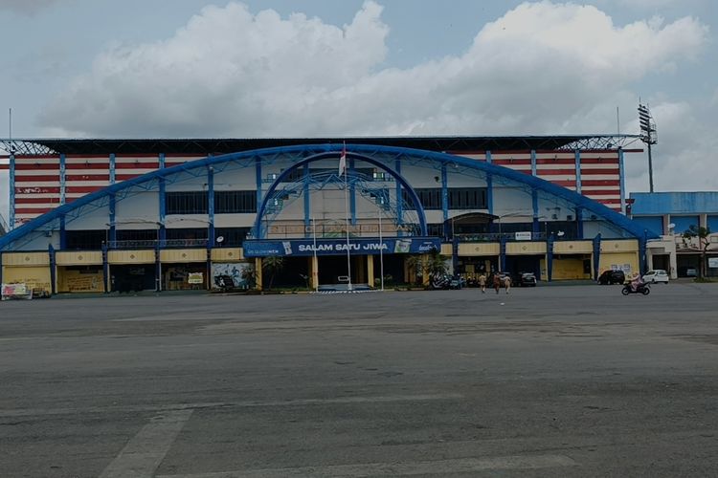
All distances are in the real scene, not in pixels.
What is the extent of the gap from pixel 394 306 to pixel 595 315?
38.6 ft

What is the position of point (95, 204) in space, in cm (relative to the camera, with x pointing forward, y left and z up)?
(7206, 2861, 379)

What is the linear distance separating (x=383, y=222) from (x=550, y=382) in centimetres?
6157

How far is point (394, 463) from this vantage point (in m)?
6.20

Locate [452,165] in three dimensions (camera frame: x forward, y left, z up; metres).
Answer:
(75.31, -10.58, 8.30)

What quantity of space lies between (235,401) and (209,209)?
65847mm

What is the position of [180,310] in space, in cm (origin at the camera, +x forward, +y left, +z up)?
(3409, 916, -366)

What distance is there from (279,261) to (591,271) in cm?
3391

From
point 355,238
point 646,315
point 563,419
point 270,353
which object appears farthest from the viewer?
point 355,238

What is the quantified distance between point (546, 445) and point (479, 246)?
64.1 meters

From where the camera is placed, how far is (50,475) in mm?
5977

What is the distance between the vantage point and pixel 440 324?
69.7 feet

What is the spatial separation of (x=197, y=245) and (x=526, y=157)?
38984 mm

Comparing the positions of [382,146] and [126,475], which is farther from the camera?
[382,146]

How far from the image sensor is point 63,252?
6706cm

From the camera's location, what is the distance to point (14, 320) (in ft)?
93.3

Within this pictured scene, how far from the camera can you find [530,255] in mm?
72250

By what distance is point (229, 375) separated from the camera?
1136cm

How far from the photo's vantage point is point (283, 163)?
74.4 metres

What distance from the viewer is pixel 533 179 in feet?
242

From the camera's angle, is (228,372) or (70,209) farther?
(70,209)

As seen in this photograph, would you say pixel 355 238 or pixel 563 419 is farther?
pixel 355 238

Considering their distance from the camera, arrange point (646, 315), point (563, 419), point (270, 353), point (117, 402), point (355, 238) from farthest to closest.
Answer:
point (355, 238) → point (646, 315) → point (270, 353) → point (117, 402) → point (563, 419)
